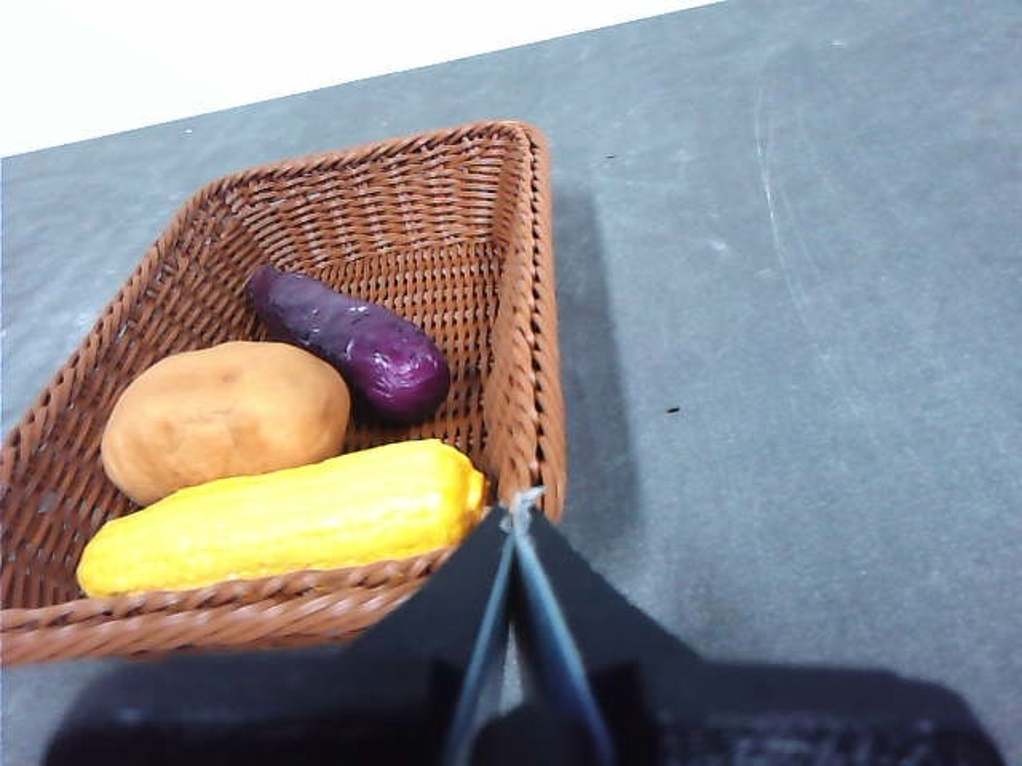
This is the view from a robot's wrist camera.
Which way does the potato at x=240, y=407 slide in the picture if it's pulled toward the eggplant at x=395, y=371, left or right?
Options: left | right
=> right
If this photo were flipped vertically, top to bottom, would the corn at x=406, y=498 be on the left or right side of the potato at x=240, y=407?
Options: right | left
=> right
